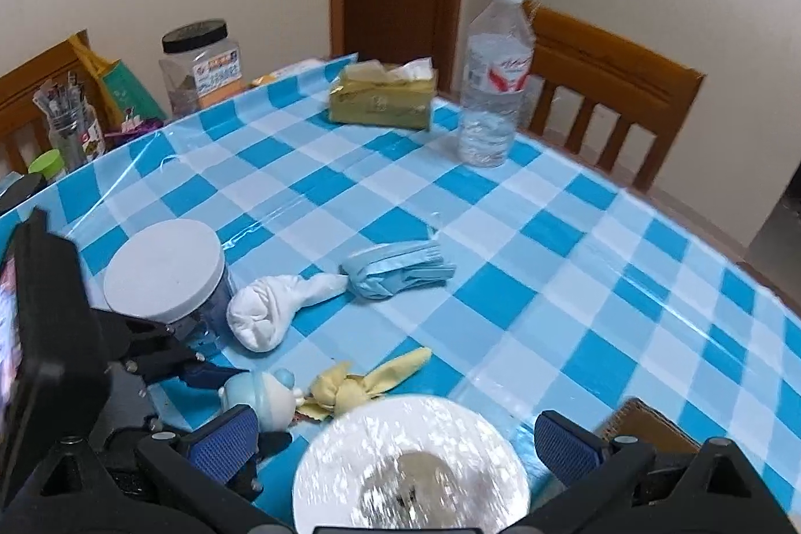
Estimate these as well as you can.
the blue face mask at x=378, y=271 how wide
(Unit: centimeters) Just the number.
3.9

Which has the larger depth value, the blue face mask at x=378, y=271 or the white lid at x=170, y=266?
blue face mask

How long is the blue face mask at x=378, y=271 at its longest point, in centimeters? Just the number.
7.7

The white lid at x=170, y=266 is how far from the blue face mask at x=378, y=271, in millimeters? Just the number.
160

